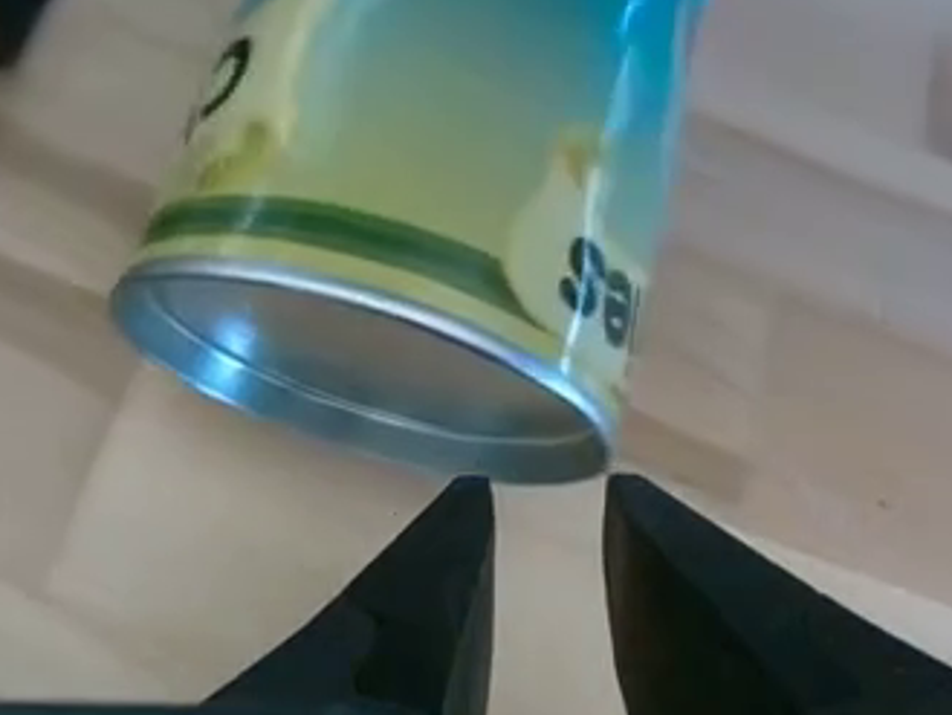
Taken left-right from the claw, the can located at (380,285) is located 0.7 inches left.
